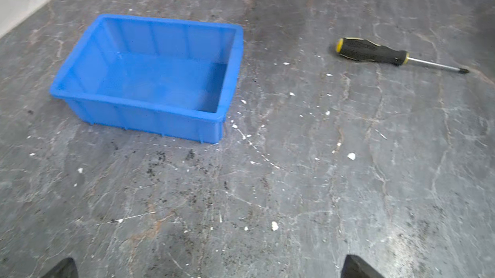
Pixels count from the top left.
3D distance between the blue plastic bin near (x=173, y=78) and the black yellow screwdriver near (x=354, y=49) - 248 mm.
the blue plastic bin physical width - 139 mm.
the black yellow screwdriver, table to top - 19 mm.
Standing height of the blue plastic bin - 61 mm.
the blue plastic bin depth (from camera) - 373 mm.
